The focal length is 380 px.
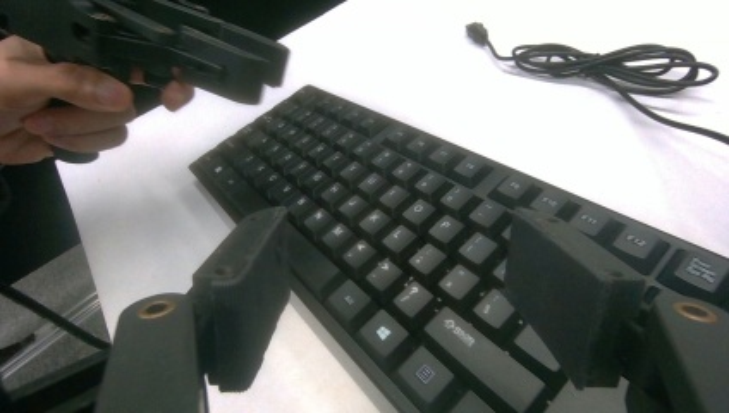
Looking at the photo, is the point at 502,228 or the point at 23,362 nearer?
the point at 502,228

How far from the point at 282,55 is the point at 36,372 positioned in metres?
1.29

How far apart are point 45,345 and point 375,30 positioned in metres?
1.29

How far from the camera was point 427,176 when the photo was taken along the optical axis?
21.1 cm

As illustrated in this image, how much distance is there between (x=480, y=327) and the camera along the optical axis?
0.15 meters

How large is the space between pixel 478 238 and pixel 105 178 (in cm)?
35.1

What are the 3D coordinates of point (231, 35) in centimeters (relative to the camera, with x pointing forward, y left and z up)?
(21.0, 7.5, 9.7)

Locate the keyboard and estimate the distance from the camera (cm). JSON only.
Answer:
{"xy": [379, 191], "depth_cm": 21.7}

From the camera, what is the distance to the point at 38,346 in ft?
3.54

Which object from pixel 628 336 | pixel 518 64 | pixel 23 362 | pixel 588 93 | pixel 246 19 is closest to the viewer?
pixel 628 336

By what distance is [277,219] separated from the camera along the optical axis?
0.301 ft

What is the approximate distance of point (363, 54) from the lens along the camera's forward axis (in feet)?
1.32

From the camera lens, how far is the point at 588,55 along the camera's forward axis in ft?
0.87

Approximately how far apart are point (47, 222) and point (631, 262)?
4.771ft

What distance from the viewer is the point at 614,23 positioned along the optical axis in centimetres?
31.7

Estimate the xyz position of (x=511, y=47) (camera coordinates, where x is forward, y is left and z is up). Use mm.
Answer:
(333, -132, 142)

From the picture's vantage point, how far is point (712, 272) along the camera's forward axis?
0.14m

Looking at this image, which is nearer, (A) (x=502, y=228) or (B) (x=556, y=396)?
(B) (x=556, y=396)
